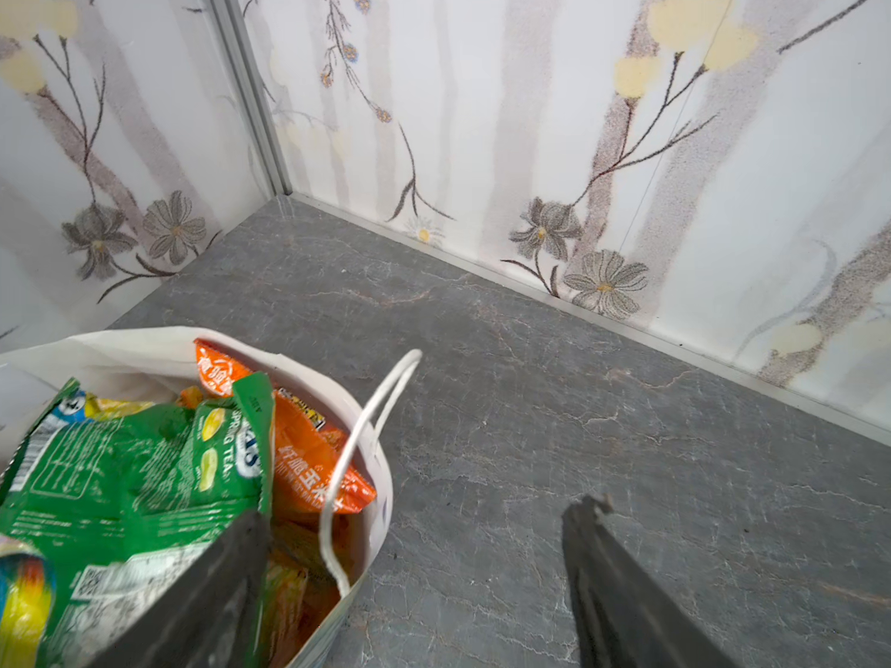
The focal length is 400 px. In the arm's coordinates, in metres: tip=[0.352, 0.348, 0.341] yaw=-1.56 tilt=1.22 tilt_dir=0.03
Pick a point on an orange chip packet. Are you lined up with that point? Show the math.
Orange chip packet: pixel (308, 439)
Spot straight below the gripper: (434, 655)
Offset right in the image ≈ -0.062 m
Offset up in the image ≈ 0.073 m
Image right, in the arm's axes = (cos(yaw), sin(yaw)) = (cos(-1.56), sin(-1.56)) = (0.011, -1.000)
Image up, in the arm's axes = (-sin(yaw), cos(yaw)) = (1.000, 0.011)
Move = offset right × image right + offset up × image up = -0.062 × (0.011, -1.000) + 0.073 × (1.000, 0.011) = (0.072, 0.063) m
Target = tip + move = (0.352, 0.348) + (0.072, 0.063) = (0.424, 0.411) m
Distance to move = √(0.072² + 0.063²) = 0.096 m
Lined up (within 0.02 m)? 0.096 ≥ 0.02, so no
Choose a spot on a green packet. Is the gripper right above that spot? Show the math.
Green packet: pixel (120, 496)
Spot straight below the gripper: (434, 655)
Offset right in the image ≈ -0.147 m
Offset up in the image ≈ 0.043 m
Image right, in the arm's axes = (cos(yaw), sin(yaw)) = (cos(-1.56), sin(-1.56)) = (0.011, -1.000)
Image up, in the arm's axes = (-sin(yaw), cos(yaw)) = (1.000, 0.011)
Move = offset right × image right + offset up × image up = -0.147 × (0.011, -1.000) + 0.043 × (1.000, 0.011) = (0.041, 0.147) m
Target = tip + move = (0.352, 0.348) + (0.041, 0.147) = (0.393, 0.495) m
Distance to move = √(0.041² + 0.147²) = 0.153 m
Lined up (within 0.02 m)? 0.153 ≥ 0.02, so no
